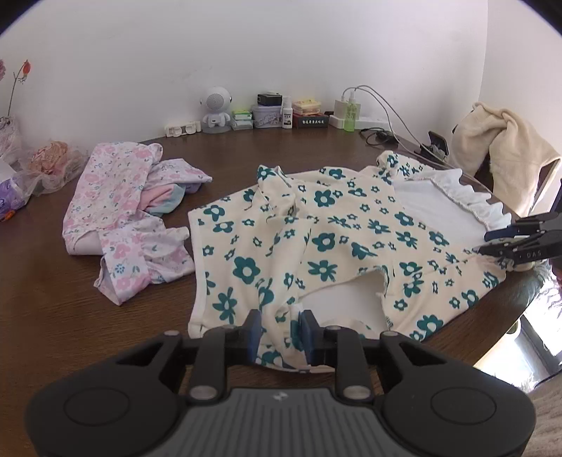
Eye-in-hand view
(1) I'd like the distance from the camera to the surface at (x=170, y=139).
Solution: The surface at (x=170, y=139) sits about 619 mm away.
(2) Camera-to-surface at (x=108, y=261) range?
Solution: That's 219 mm.
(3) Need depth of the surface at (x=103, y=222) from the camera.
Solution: It's 286 mm away.
